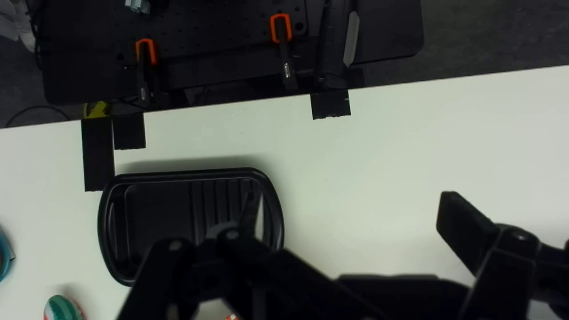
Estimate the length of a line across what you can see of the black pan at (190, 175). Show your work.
Real size ≈ 25.8 cm
Edge pixels: (98, 237), (276, 192)
Size in pixels = sqrt((276 - 98)^2 + (237 - 192)^2) = 184 px
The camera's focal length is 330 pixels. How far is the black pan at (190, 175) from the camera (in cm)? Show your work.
Distance from the camera = focal length * real size / size in pixels = 330 * 25.8 / 184 = 46.3 cm
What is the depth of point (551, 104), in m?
0.409
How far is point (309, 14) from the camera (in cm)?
48.6
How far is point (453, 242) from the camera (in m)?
0.144
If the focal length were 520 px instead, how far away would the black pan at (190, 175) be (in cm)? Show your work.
Distance from the camera = focal length * real size / size in pixels = 520 * 25.8 / 184 = 72.9 cm
